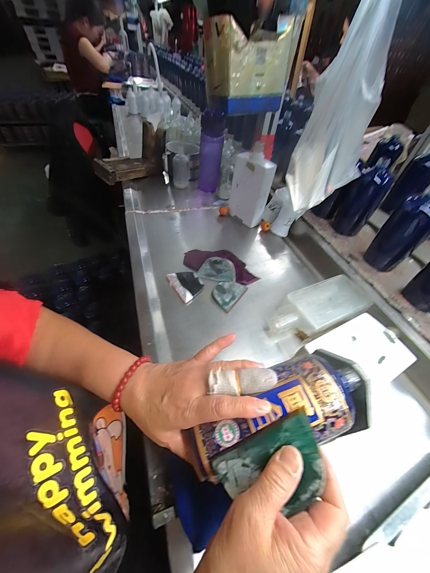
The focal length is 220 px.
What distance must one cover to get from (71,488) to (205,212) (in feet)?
2.229

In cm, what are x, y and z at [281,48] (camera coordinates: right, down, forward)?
(13.2, -47.4, 43.2)

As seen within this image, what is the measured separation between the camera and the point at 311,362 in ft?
0.781

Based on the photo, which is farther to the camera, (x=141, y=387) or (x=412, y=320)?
(x=412, y=320)

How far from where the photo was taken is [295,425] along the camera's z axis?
197 mm

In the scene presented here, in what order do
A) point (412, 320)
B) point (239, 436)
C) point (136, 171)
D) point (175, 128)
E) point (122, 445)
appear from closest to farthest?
point (239, 436) < point (122, 445) < point (412, 320) < point (136, 171) < point (175, 128)

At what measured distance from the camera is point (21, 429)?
0.172 meters

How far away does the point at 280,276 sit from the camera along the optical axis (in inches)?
20.88

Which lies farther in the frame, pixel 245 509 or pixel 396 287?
pixel 396 287

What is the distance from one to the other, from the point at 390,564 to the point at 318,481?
17.3 centimetres

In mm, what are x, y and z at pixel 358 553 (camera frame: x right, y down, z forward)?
(149, 277, 226)

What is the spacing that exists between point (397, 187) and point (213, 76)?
0.650 meters

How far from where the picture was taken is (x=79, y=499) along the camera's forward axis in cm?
17.9

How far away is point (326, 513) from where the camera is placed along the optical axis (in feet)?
0.523

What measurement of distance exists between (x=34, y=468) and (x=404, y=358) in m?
0.500

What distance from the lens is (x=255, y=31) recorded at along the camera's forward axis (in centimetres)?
40.1

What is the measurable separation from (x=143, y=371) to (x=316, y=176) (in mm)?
443

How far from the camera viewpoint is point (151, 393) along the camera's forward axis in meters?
0.232

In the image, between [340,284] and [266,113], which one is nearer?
[340,284]

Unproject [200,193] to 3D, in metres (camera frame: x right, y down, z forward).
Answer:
(-0.053, -0.331, 0.775)

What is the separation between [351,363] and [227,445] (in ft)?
0.559

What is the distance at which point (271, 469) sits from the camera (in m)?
0.174

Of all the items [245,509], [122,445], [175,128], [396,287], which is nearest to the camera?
[245,509]
